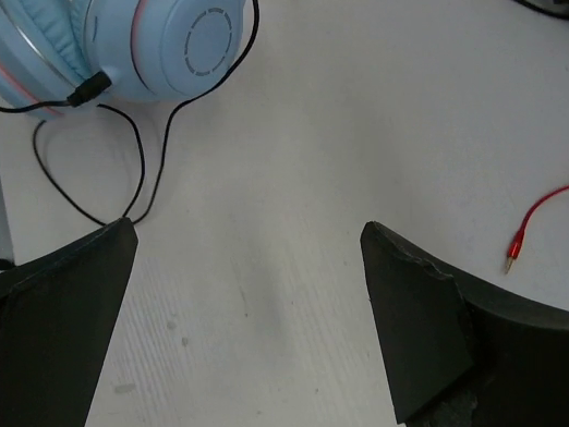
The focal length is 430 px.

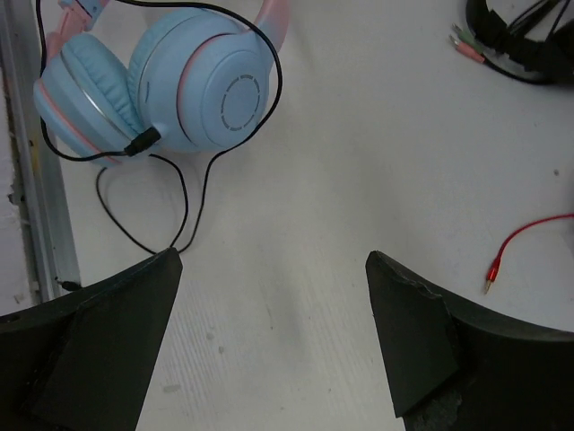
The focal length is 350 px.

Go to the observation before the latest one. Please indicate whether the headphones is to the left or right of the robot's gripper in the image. left
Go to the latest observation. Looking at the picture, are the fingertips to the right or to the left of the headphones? right
